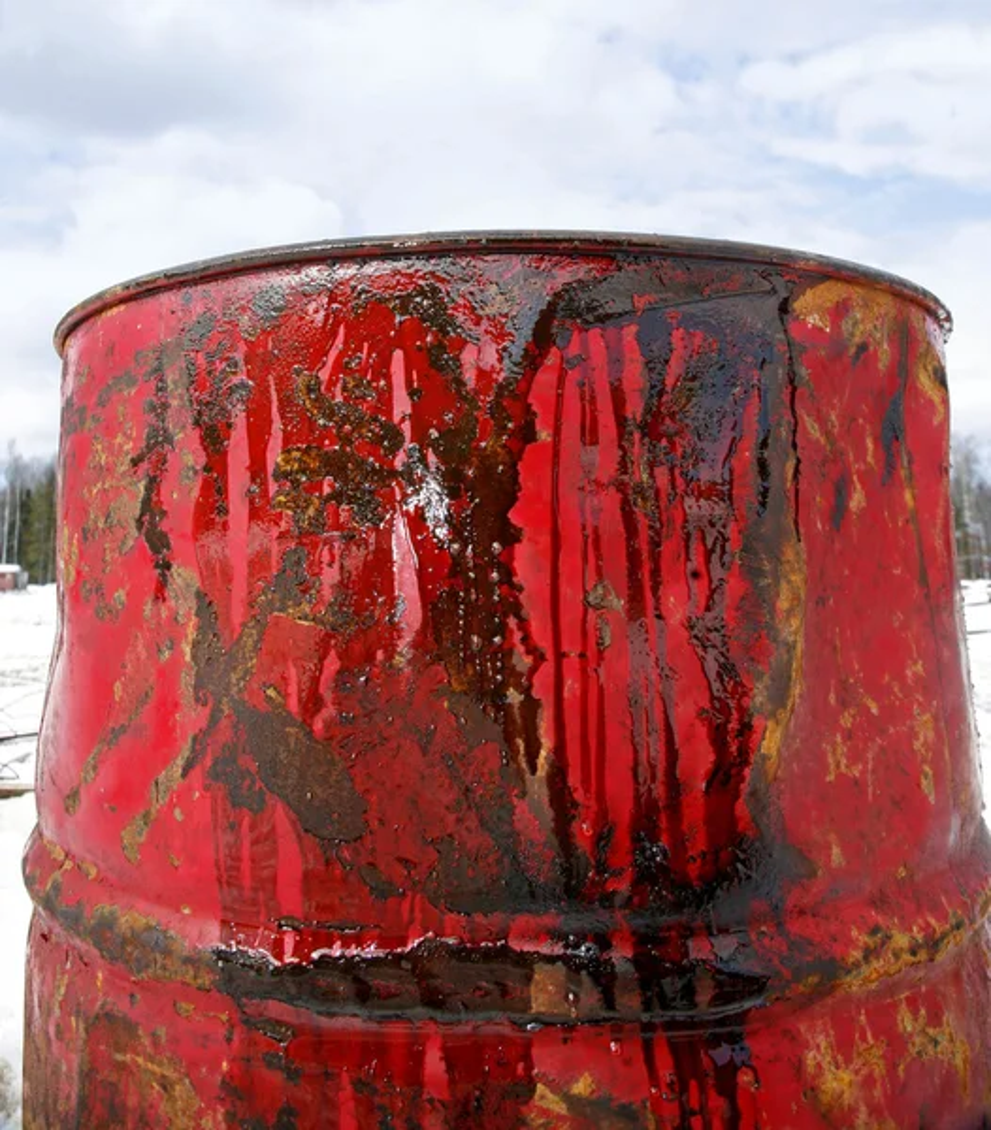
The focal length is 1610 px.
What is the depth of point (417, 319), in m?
1.046
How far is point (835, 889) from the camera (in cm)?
107.7
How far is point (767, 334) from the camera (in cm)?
108.1
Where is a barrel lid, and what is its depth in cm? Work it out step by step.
Pixel: (500, 245)
Edges: (55, 328), (937, 298)
Size in pixels = sqrt((937 - 55)^2 + (328 - 298)^2) = 883 px
Physical size ≈ 58.0 cm
Distance = focal length * physical size / size in pixels = 1610 * 58.0 / 883 = 105.8 cm
